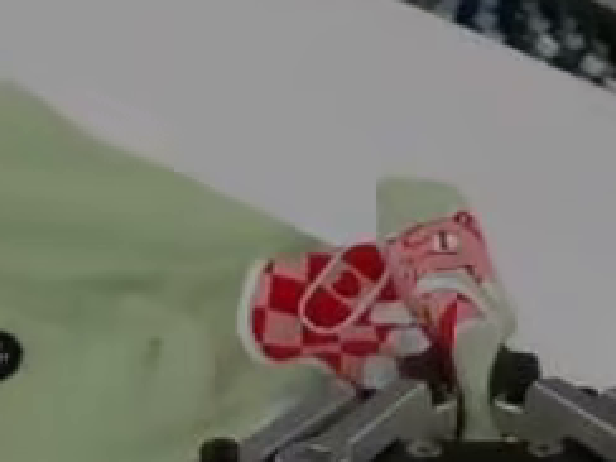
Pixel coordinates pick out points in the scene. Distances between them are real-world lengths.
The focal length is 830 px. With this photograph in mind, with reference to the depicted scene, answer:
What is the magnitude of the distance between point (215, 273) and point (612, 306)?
0.718 ft

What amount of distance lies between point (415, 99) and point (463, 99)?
0.043 meters

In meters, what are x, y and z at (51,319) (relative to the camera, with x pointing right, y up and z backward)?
(-0.082, -0.028, -0.288)

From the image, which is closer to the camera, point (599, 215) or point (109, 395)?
point (109, 395)

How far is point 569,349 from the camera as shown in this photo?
0.385m

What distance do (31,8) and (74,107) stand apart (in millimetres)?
71

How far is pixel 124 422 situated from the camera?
0.916 feet

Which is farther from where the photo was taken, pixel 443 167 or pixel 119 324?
pixel 443 167

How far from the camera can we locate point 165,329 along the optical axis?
0.970ft

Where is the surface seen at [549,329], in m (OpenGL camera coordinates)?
(0.116, -0.047, -0.390)

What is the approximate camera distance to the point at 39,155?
335 millimetres

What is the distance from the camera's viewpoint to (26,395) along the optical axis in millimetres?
266

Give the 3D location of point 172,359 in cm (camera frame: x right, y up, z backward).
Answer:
(-4.4, -4.2, -29.2)

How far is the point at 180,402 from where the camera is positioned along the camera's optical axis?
28.9cm

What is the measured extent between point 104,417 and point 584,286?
0.844ft

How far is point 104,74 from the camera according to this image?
1.284ft

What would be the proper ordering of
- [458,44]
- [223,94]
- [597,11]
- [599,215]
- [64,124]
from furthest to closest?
1. [597,11]
2. [458,44]
3. [599,215]
4. [223,94]
5. [64,124]

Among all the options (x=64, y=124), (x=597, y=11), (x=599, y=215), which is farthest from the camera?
(x=597, y=11)

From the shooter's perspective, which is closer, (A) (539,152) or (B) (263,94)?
(B) (263,94)

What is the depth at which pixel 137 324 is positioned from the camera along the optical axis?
11.63 inches

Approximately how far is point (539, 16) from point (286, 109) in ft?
3.041

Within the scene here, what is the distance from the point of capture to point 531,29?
1.199m

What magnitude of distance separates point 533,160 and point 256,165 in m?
0.195
